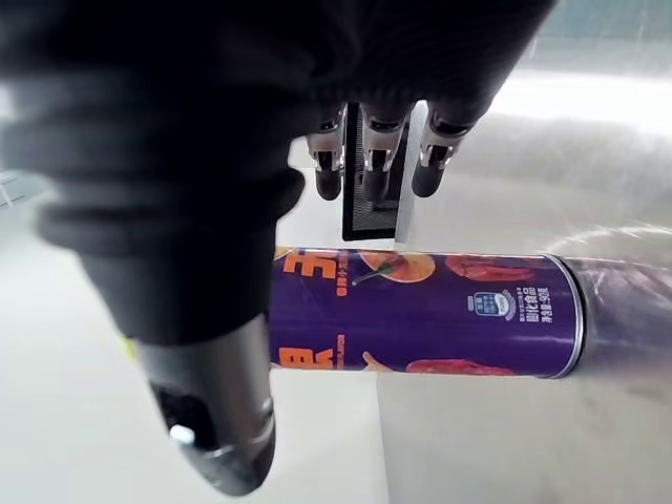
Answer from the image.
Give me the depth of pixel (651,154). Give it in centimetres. 14.9 cm
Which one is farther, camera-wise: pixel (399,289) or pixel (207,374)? Pixel (399,289)
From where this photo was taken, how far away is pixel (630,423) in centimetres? 15.6 cm
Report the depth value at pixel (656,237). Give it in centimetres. 14.5 cm
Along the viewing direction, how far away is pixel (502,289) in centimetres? 15.2 cm
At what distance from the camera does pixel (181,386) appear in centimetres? 6.6 cm
